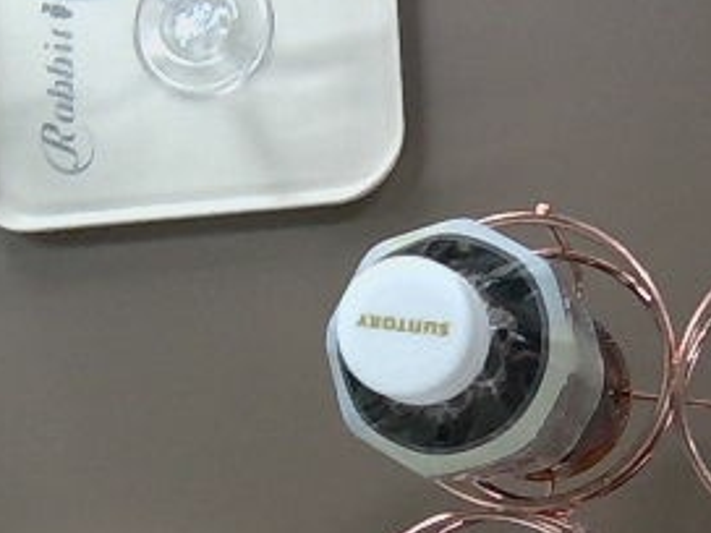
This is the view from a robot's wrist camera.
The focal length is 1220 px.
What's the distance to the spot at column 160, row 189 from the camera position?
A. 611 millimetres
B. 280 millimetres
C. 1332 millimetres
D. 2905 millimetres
A
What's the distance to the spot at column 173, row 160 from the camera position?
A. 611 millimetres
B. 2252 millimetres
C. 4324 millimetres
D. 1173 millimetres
A
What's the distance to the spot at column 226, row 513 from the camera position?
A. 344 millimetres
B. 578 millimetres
B
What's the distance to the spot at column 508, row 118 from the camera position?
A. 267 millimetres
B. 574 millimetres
B
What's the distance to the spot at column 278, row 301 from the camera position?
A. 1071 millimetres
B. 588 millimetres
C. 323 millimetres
B
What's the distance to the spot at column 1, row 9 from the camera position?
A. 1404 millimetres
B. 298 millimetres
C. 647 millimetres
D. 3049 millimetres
C
